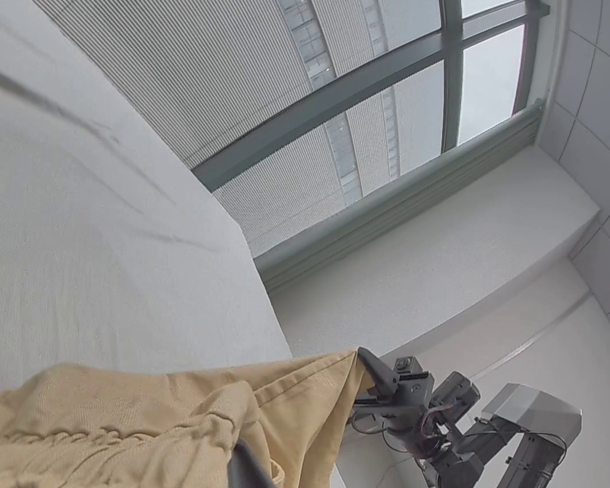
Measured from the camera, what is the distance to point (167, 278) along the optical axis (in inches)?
19.18

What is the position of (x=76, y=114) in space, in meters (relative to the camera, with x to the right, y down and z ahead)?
(-0.410, -0.268, 0.438)

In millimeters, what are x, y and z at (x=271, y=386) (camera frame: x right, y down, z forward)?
(-26, 131, 259)

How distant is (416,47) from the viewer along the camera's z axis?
151.0 cm

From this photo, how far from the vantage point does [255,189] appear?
1.663 m

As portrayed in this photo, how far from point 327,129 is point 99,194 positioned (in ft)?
4.558

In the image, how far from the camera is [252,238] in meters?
1.930

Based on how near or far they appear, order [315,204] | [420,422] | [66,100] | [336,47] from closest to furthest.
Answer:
[420,422], [66,100], [336,47], [315,204]

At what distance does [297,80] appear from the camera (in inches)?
55.69

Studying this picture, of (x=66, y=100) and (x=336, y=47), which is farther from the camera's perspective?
(x=336, y=47)

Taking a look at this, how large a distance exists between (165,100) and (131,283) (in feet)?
3.553

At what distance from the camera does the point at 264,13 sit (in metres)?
1.100

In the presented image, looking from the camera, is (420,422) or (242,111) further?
(242,111)

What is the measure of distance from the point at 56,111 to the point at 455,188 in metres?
2.552

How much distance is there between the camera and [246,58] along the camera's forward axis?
3.962 feet

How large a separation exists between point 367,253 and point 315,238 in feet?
1.721

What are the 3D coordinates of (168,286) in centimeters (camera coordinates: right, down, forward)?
(-23.2, 7.1, 47.5)

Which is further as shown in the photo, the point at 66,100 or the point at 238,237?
the point at 238,237

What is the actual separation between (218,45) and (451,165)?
5.682 feet

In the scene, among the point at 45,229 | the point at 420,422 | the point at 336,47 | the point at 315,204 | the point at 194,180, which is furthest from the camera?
the point at 315,204

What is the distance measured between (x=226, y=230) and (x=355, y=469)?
2.343m

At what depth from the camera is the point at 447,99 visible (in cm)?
187.4

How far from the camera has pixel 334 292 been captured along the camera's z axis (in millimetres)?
2242
